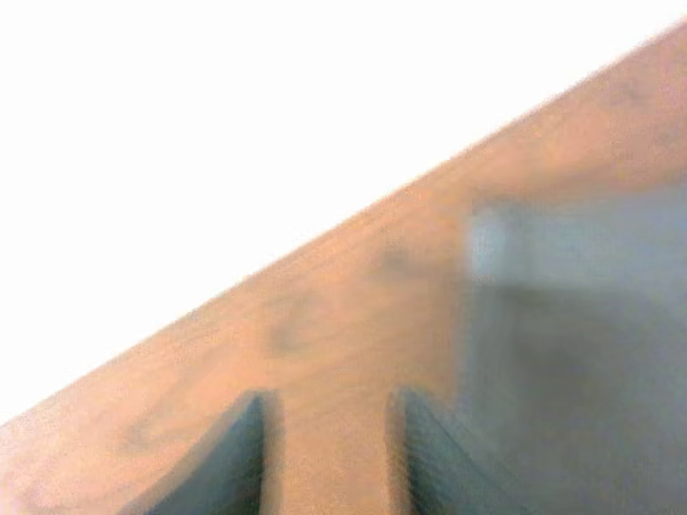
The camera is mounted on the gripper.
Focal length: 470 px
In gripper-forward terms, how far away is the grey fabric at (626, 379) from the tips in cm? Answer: around 9.0 centimeters
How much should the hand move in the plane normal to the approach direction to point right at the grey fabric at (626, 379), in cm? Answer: right: 12.9 centimeters and down: 6.2 centimeters
